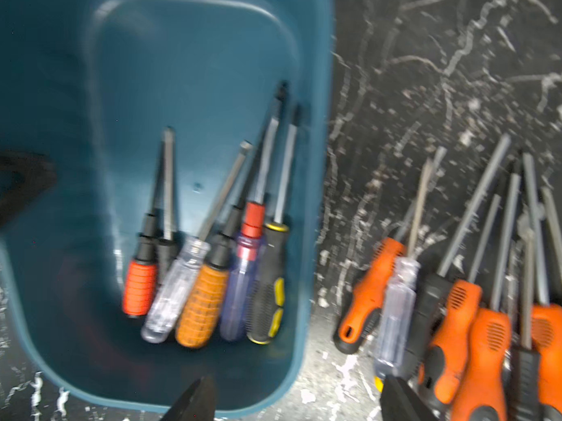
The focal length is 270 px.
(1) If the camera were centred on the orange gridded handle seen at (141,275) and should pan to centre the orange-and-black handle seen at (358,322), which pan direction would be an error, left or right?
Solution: left
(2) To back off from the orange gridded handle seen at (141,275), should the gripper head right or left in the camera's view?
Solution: right
